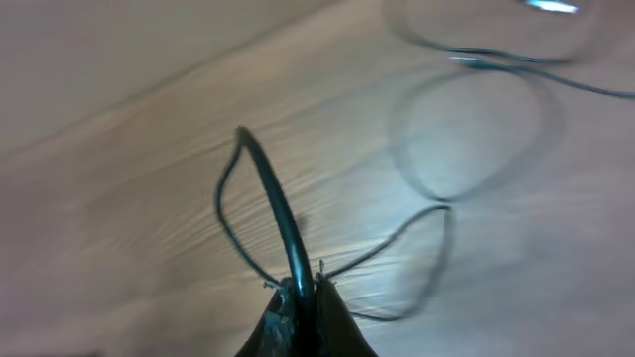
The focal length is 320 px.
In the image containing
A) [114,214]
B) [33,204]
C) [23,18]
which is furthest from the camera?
[33,204]

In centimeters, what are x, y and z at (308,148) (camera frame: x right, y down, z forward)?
(-1.0, -4.3, 48.3)

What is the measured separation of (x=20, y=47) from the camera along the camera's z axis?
462mm

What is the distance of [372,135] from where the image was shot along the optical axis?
1.497 ft

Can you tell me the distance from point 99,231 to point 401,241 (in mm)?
527

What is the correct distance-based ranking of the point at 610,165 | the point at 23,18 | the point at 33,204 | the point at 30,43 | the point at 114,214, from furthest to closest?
the point at 33,204, the point at 114,214, the point at 30,43, the point at 23,18, the point at 610,165

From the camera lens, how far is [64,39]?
466mm

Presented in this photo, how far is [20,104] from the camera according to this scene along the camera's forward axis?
567 mm

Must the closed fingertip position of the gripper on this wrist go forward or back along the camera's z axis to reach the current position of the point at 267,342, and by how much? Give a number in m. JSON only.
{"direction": "back", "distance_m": 0.036}

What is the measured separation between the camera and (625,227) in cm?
34.9

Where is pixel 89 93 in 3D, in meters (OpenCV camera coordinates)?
(-0.411, -0.153, 0.583)

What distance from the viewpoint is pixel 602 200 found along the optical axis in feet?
1.181

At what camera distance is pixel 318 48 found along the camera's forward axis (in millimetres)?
511

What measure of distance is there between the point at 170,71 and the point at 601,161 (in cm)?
65.7

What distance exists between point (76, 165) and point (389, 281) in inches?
24.67

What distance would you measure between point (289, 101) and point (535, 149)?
343 millimetres

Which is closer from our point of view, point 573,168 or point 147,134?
point 573,168

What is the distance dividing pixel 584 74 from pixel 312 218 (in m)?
0.388

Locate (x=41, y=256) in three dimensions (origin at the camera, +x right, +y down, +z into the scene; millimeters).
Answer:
(-525, 152, 612)

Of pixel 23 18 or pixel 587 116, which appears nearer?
pixel 587 116

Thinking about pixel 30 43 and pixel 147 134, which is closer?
pixel 30 43

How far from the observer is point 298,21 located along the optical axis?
1.749ft

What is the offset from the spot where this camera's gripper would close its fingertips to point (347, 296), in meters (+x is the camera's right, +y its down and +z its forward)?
(0.044, 0.123, 0.330)

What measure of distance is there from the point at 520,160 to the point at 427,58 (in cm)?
18.5

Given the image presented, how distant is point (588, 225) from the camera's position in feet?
1.179

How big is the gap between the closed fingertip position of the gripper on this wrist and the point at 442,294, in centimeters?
35.2

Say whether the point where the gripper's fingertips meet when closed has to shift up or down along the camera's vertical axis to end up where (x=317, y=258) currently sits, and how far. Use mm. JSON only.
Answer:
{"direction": "down", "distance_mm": 78}
